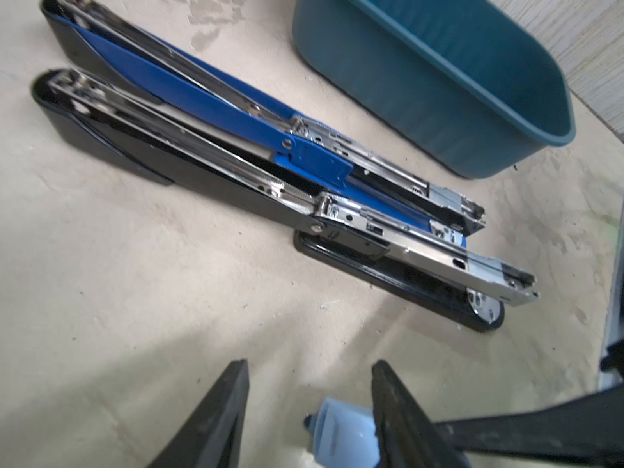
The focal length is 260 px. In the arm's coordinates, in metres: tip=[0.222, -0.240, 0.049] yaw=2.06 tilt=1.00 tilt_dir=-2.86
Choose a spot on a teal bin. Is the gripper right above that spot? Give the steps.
Teal bin: pixel (438, 64)
Spot straight below the gripper: (281, 377)
Gap right in the picture ~ 0.080 m
Gap up in the picture ~ 0.165 m
Picture right, in the arm's axes = (cos(yaw), sin(yaw)) = (cos(2.06), sin(2.06)) = (-0.470, 0.883)
Picture up, in the arm's axes = (-sin(yaw), cos(yaw)) = (-0.883, -0.470)
Move = gap right * picture right + gap up * picture up = 0.080 * (-0.470, 0.883) + 0.165 * (-0.883, -0.470) = (-0.183, -0.007) m
New position = tip + move = (0.222, -0.240) + (-0.183, -0.007) = (0.039, -0.247) m
Length of the move = sqrt((-0.183)**2 + (-0.007)**2) = 0.183 m
Lined up (within 0.02 m)? 0.183 >= 0.02, so no
